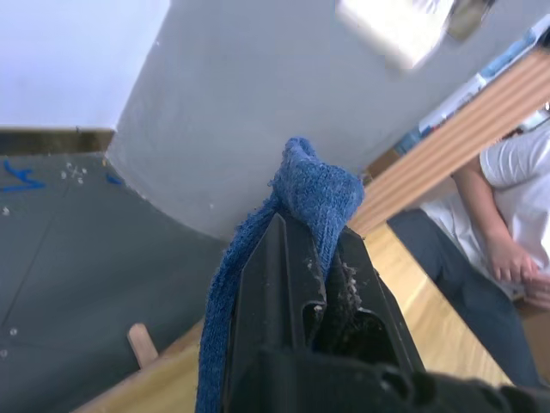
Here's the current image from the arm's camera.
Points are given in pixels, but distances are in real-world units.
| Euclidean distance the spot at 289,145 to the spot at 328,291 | 0.061 metres. |
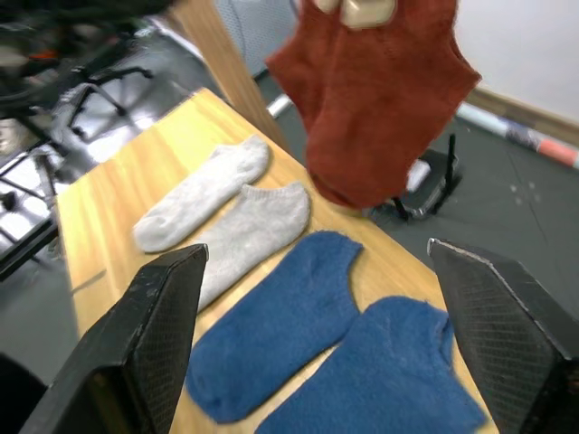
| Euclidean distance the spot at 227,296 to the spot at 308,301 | 0.081 metres. |
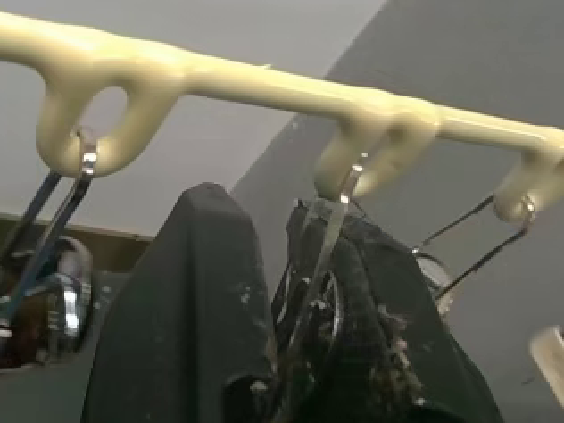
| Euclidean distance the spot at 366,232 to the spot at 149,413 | 0.036 metres. |
